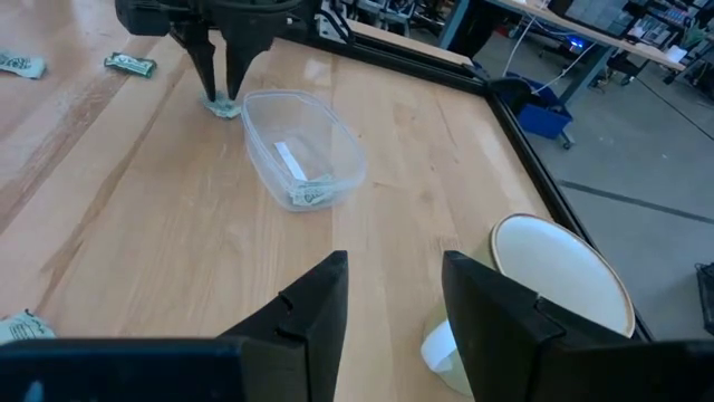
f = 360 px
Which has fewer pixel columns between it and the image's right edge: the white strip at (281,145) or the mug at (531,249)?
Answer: the mug
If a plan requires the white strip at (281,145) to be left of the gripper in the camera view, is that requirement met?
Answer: yes
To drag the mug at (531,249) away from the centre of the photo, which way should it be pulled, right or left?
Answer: right
